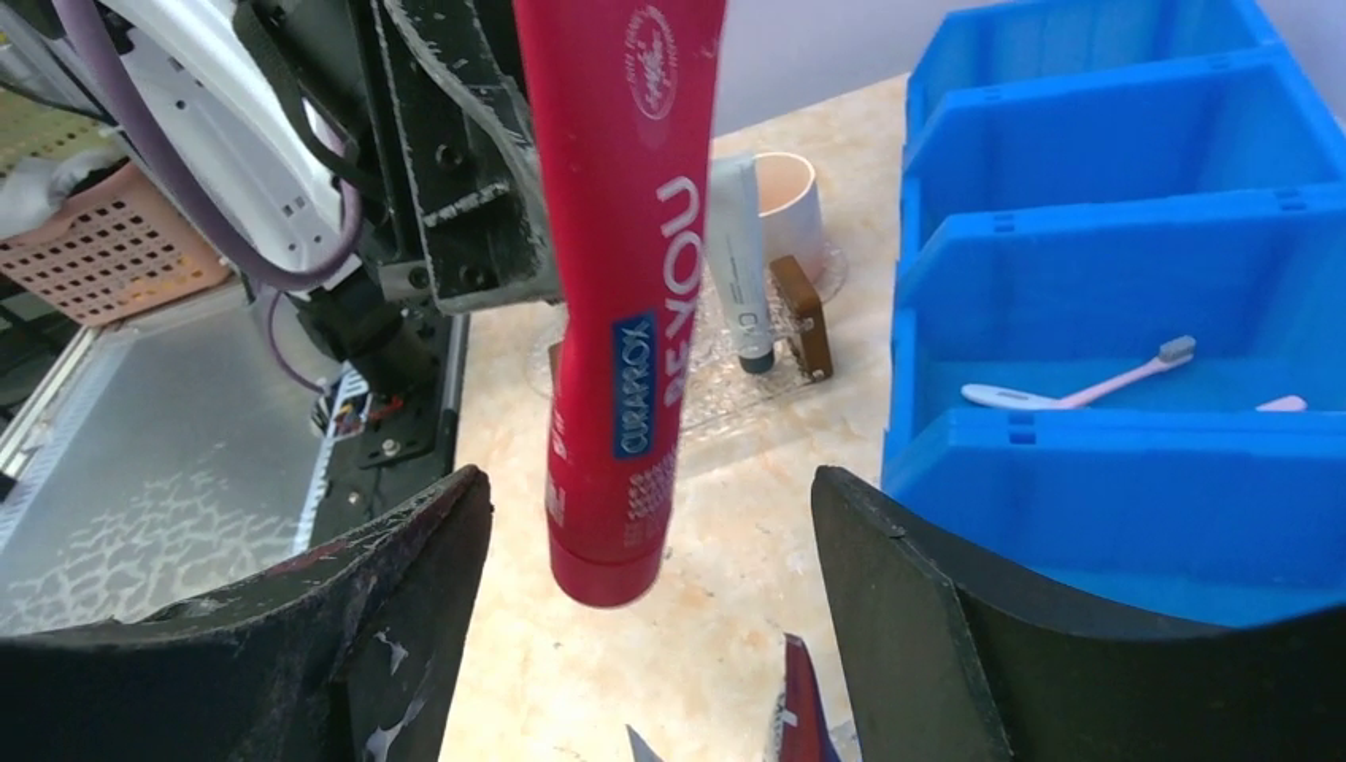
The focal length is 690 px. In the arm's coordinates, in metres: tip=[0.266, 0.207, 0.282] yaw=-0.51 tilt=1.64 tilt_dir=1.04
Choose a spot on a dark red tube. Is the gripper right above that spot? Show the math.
Dark red tube: pixel (619, 54)
Where the gripper would land: (655, 480)
Gap right in the picture ≈ 0.019 m (measured parallel to the ground, though from here the point appears left of the landing spot)
Gap up in the picture ≈ 0.004 m
Picture right, in the arm's axes = (cos(yaw), sin(yaw)) = (cos(-0.51), sin(-0.51)) = (0.873, -0.488)
Picture up, in the arm's axes = (-sin(yaw), cos(yaw)) = (0.488, 0.873)
Move = gap right × picture right + gap up × picture up = 0.019 × (0.873, -0.488) + 0.004 × (0.488, 0.873) = (0.019, -0.006) m
Goal = tip + move = (0.266, 0.207) + (0.019, -0.006) = (0.285, 0.201) m
Distance to move = √(0.019² + (-0.006)²) = 0.01992 m
Lined up (within 0.02 m)? 0.01992 < 0.02, so yes
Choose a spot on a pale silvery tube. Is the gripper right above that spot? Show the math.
Pale silvery tube: pixel (735, 261)
Where the gripper would land: (655, 480)
Gap right in the picture ≈ 0.009 m
Gap up in the picture ≈ 0.274 m
Picture right, in the arm's axes = (cos(yaw), sin(yaw)) = (cos(-0.51), sin(-0.51)) = (0.873, -0.488)
Picture up, in the arm's axes = (-sin(yaw), cos(yaw)) = (0.488, 0.873)
Move = gap right × picture right + gap up × picture up = 0.009 × (0.873, -0.488) + 0.274 × (0.488, 0.873) = (0.142, 0.235) m
Goal = tip + move = (0.266, 0.207) + (0.142, 0.235) = (0.408, 0.442) m
Distance to move = √(0.142² + 0.235²) = 0.275 m
Lined up (within 0.02 m)? 0.275 ≥ 0.02, so no
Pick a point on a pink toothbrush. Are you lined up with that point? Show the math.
Pink toothbrush: pixel (1175, 353)
Where the gripper would land: (655, 480)
Gap right in the picture ≈ 0.259 m
Gap up in the picture ≈ 0.210 m
Picture right, in the arm's axes = (cos(yaw), sin(yaw)) = (cos(-0.51), sin(-0.51)) = (0.873, -0.488)
Picture up, in the arm's axes = (-sin(yaw), cos(yaw)) = (0.488, 0.873)
Move = gap right × picture right + gap up × picture up = 0.259 × (0.873, -0.488) + 0.210 × (0.488, 0.873) = (0.329, 0.057) m
Goal = tip + move = (0.266, 0.207) + (0.329, 0.057) = (0.595, 0.264) m
Distance to move = √(0.329² + 0.057²) = 0.334 m
Lined up (within 0.02 m)? 0.334 ≥ 0.02, so no
